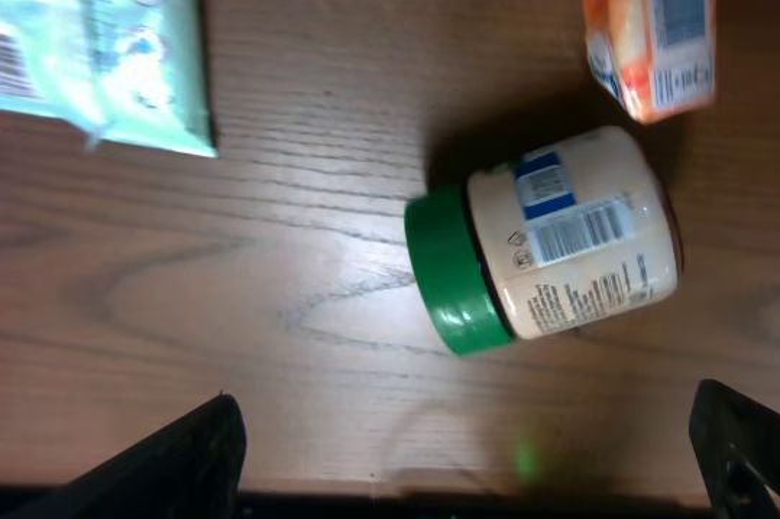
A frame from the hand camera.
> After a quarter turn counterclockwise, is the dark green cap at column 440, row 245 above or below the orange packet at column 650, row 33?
Below
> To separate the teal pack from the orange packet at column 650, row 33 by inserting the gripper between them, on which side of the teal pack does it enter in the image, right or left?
Right
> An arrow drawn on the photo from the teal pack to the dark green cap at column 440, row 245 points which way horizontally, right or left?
Right
